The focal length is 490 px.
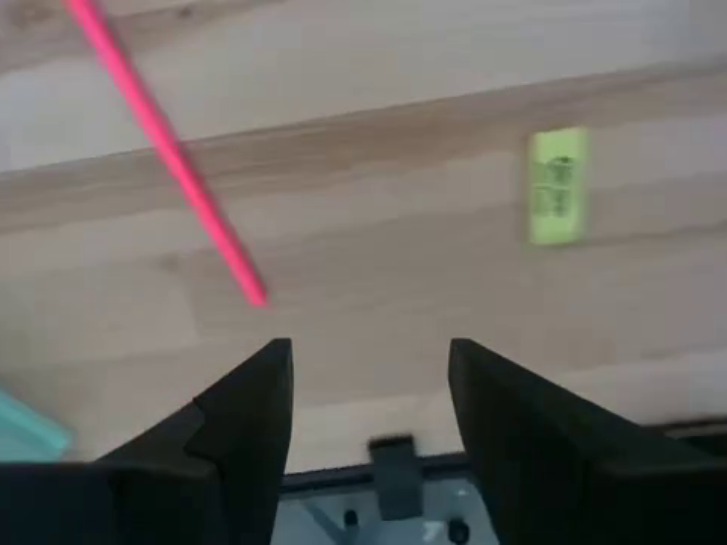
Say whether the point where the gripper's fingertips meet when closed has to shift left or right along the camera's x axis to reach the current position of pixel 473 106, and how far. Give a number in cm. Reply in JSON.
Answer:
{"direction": "right", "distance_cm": 4.0}

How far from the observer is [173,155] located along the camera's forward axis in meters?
0.189

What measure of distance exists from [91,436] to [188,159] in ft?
0.532

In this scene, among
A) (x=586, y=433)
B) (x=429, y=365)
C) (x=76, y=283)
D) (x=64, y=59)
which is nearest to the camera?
(x=586, y=433)

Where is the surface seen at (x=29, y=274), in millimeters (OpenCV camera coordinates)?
(-149, 1, 208)

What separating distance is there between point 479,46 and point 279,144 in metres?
0.083

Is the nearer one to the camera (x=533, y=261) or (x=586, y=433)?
(x=586, y=433)

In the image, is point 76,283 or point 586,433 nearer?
point 586,433

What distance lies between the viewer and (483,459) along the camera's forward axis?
0.294 feet

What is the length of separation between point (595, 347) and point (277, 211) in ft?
0.546

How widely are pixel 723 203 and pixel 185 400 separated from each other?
0.262 meters

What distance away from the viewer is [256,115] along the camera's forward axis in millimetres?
188

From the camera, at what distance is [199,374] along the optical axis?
0.237 meters

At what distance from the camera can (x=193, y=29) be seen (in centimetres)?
17.3

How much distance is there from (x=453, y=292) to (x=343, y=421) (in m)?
0.090

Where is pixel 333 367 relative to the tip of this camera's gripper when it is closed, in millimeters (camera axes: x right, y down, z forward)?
(-17, 26, 130)

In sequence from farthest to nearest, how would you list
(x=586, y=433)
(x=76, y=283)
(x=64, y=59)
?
(x=76, y=283) > (x=64, y=59) > (x=586, y=433)

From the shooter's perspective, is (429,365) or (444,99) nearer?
(444,99)

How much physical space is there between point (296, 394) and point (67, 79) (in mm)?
170

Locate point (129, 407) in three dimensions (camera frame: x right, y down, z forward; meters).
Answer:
(-0.120, 0.070, 0.242)

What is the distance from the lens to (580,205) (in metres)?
0.207

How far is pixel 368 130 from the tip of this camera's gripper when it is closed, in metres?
0.113

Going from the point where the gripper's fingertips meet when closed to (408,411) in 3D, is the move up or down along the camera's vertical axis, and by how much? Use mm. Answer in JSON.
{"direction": "down", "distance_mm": 52}

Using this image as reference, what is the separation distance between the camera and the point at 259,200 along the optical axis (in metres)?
0.202

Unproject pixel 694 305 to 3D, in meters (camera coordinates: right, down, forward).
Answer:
(0.154, 0.015, 0.239)

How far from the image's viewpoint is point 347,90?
18.6cm

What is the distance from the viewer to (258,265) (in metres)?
0.214
